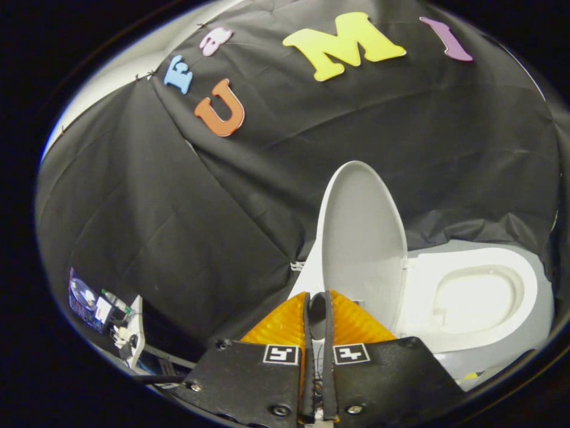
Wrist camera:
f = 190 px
Q1. Please compare the point at (181, 213) and the point at (431, 163) and say which is nearer to the camera. Return JSON.
A1. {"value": "point at (431, 163)"}

Q2. How far away does the point at (278, 131) sit from the point where this was shot? (in mm) Return JSON.
A2. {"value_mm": 915}

Q3. What's the camera's distance to the point at (427, 273)? (in mm) Return JSON.
A3. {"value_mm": 396}

Q4. So how far away from us is the black cloth wall seen at (173, 226) in this picture? (in mm) Return JSON.
A4. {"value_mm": 1052}

Q5. i need the depth for the point at (460, 217)
(in mm) Return JSON.
A5. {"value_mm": 775}

Q6. Work out how far the point at (427, 273) is from the black cloth wall seen at (173, 226). (in mm) Return JSON.
A6. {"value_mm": 1285}

Q7. Looking at this photo, what's the depth of the point at (202, 329)? (in mm) Return JSON.
A7. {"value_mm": 912}

